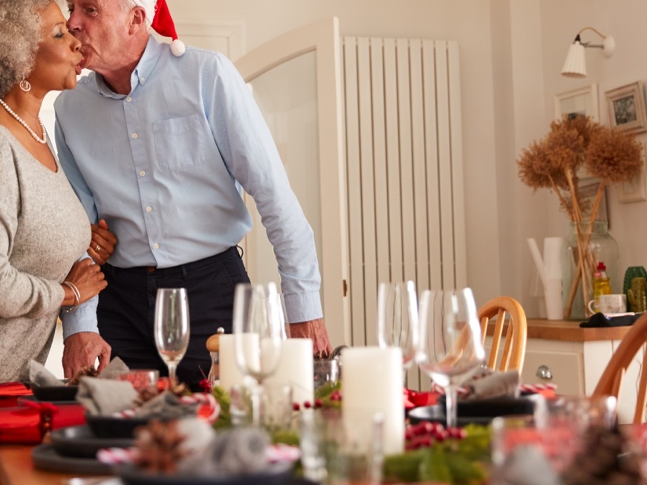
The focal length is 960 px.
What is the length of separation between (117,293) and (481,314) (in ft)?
3.11

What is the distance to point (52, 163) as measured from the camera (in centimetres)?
234

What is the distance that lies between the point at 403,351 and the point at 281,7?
3.57m

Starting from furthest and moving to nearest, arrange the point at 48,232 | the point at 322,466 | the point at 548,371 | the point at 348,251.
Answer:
the point at 348,251 > the point at 548,371 > the point at 48,232 > the point at 322,466

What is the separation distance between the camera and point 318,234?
4041mm

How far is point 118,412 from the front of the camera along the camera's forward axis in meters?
1.30

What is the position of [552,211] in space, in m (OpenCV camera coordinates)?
(1.12, -0.15, 4.73)

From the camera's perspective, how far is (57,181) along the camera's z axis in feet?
7.47

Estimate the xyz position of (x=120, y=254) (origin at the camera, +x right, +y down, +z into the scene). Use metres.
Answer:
(-0.54, 0.03, 2.52)

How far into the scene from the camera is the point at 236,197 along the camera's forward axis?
259cm

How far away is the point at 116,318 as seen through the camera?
2512 mm

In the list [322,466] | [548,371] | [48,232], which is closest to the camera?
[322,466]

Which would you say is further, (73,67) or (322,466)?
(73,67)

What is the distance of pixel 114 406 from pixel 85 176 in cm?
140

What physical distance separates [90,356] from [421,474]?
1.55 m

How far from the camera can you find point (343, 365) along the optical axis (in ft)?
3.87

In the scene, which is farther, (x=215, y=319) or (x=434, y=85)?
(x=434, y=85)

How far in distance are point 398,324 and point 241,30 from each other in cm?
343

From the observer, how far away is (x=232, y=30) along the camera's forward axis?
4.49 meters

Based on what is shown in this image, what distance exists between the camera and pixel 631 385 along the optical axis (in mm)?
3580

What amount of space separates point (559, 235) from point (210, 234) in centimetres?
259

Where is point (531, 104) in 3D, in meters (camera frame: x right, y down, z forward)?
(1.03, -0.68, 4.77)

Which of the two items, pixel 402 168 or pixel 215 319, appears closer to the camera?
pixel 215 319
